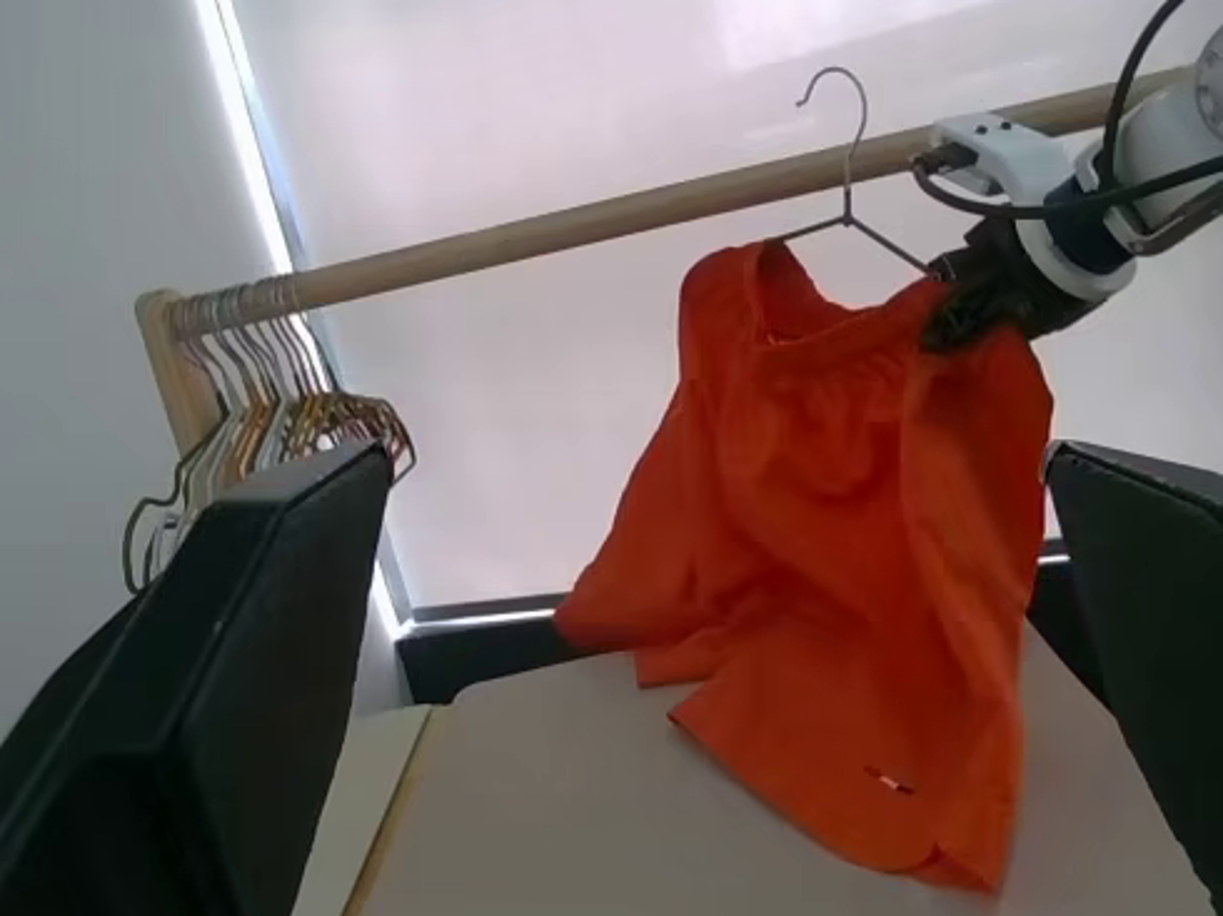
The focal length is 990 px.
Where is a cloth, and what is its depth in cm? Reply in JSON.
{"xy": [819, 552], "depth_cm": 60.7}
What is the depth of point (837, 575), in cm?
59.8
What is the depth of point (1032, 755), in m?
0.481
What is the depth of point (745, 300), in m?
0.669
